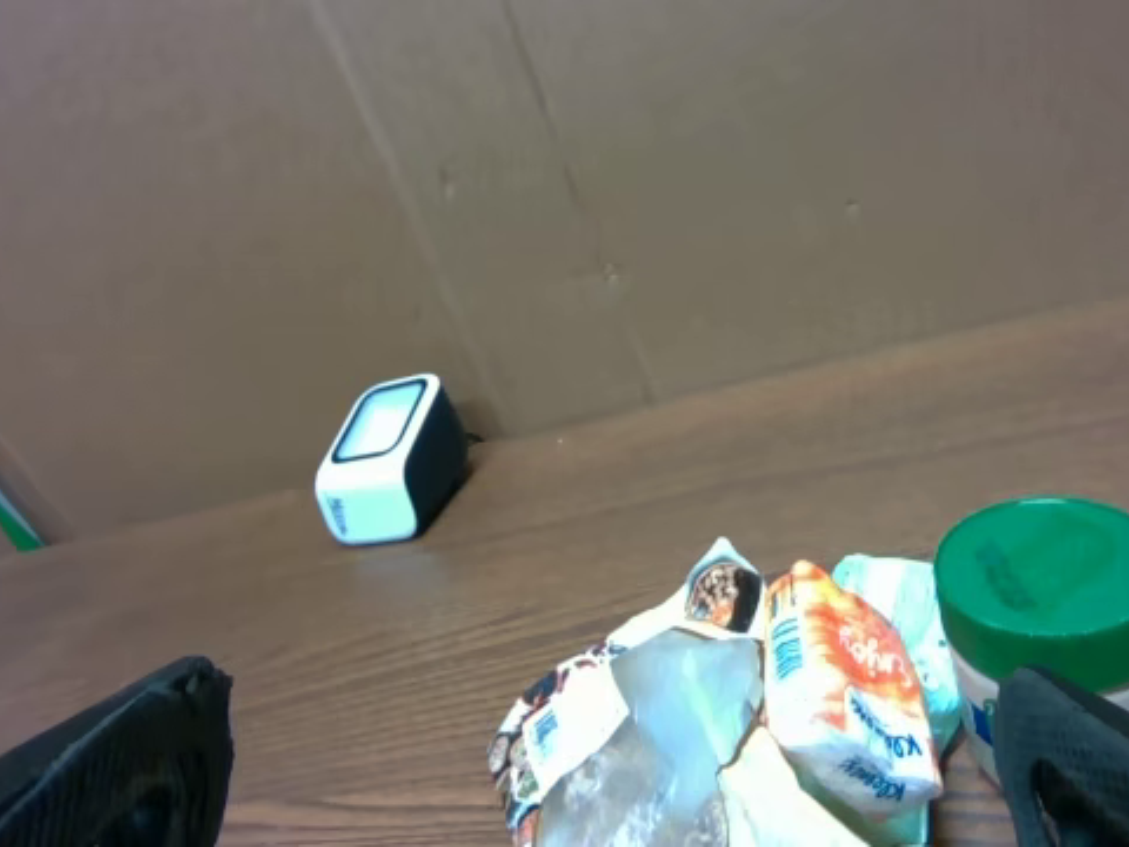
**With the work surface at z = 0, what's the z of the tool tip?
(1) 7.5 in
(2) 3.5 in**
1

